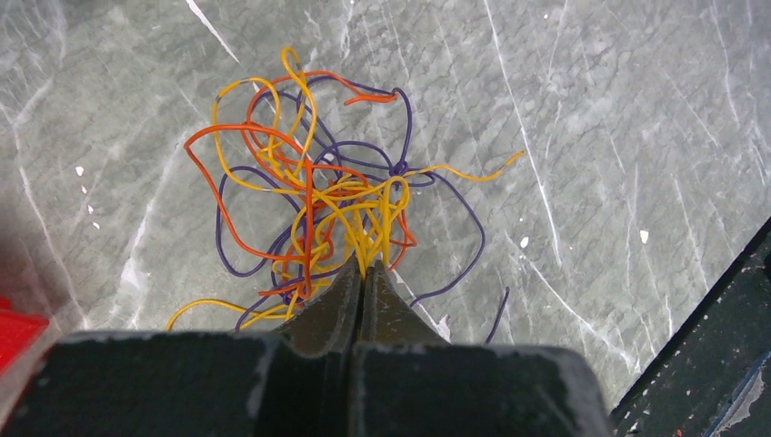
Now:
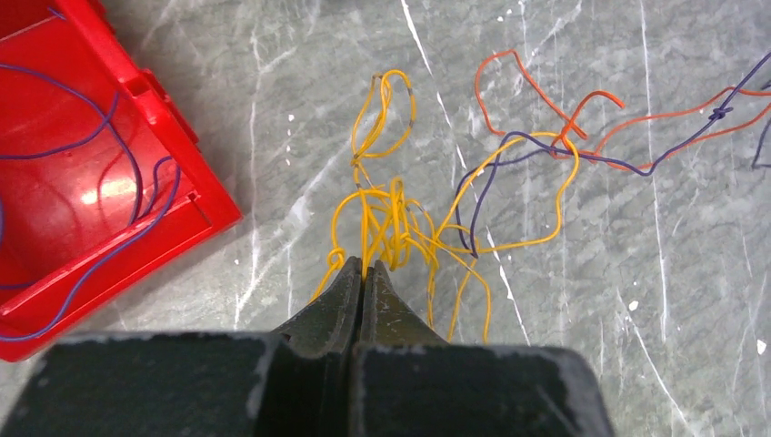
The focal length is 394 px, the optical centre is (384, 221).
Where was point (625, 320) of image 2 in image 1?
[520, 259]
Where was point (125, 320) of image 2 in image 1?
out of view
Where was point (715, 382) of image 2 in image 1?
[611, 285]
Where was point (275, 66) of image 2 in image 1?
[32, 111]
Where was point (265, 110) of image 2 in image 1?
[41, 172]
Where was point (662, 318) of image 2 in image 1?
[553, 243]
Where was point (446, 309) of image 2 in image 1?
hidden
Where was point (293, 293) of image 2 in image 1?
hidden
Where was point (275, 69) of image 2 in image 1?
[34, 116]
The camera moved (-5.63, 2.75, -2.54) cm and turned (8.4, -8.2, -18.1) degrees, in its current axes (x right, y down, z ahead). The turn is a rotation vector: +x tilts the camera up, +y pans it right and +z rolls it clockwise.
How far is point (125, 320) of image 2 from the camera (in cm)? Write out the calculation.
Match in image 1: out of view, so can't triangulate
Depth by eye ≈ 21.3 cm
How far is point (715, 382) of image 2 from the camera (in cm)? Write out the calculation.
Match in image 1: (611, 285)
Lens distortion: small
With the camera's turn undone = (611, 285) rotated by (-8.4, 8.2, 18.1) degrees = (660, 444)
Parallax in y = 444 - 382 = 62 px
Pixels from centre = 444 - 221 = 223 px
Depth = (focal length × move down - pixels from centre × move ahead) / parallax = (394 × 2.75 - 223 × (-2.54)) / 62 = (1083.5 - (-566.42)) / 62 = 1649.92 / 62 = 26.6 cm
